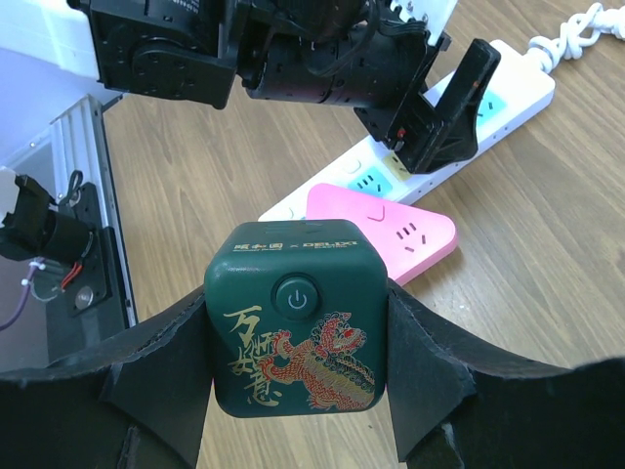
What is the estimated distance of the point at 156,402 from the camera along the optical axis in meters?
0.08

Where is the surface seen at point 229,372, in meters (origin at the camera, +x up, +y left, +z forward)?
(-0.042, 0.026, 0.119)

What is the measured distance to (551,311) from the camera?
30.6 centimetres

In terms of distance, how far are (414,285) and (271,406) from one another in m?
0.25

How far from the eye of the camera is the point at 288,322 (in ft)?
0.38

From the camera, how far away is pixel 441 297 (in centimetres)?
34.1

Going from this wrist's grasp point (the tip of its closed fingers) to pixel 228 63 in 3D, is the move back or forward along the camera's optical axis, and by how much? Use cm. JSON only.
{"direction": "forward", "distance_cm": 6.8}

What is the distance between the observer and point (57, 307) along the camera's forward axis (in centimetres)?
51.9

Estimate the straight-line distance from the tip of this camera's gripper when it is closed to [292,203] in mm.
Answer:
256

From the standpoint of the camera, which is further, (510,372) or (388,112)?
(388,112)

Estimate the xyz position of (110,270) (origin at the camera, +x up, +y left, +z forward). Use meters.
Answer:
(-0.043, 0.264, 0.497)

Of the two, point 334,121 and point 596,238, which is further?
point 334,121

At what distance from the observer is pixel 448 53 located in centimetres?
41.8

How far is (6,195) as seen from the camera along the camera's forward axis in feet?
1.34

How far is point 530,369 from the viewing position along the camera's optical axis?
62 millimetres

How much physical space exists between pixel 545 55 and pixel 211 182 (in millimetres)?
385

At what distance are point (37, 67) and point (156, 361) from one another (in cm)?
71.7

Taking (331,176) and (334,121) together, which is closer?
(331,176)

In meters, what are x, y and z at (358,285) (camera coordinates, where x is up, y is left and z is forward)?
(-0.015, -0.013, 0.116)

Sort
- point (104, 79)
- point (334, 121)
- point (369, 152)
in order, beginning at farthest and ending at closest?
point (334, 121) > point (369, 152) > point (104, 79)

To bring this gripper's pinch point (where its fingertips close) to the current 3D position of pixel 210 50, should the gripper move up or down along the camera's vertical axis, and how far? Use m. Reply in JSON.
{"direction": "up", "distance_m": 0.123}

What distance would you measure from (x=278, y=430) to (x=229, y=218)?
238 millimetres

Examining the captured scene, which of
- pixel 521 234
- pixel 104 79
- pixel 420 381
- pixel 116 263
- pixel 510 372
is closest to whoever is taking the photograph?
pixel 510 372

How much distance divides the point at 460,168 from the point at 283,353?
0.31 meters

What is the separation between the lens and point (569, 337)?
296 mm

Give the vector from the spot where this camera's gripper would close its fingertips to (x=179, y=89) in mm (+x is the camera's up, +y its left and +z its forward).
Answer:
(107, 75, 79)
